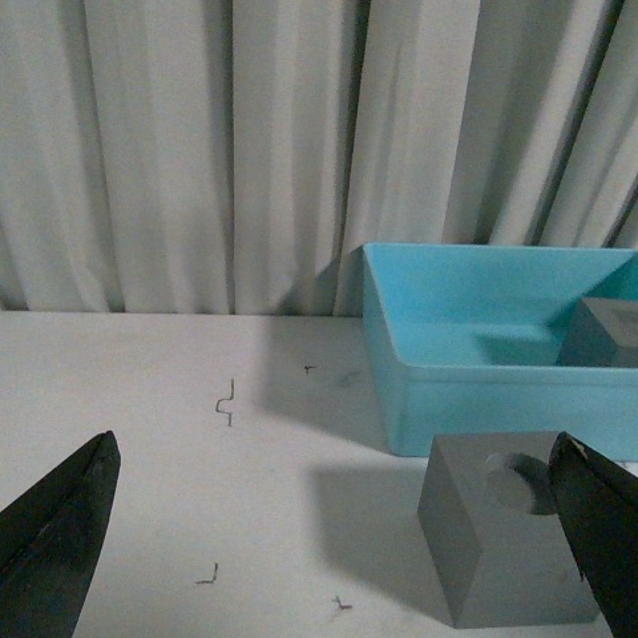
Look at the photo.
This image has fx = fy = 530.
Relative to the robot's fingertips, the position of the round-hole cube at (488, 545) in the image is lower.
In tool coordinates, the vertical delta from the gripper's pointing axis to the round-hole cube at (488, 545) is 181 mm down.
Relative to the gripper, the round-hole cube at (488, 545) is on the right.
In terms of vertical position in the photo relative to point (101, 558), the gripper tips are further up.
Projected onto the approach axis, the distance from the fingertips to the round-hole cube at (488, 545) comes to 114 mm.
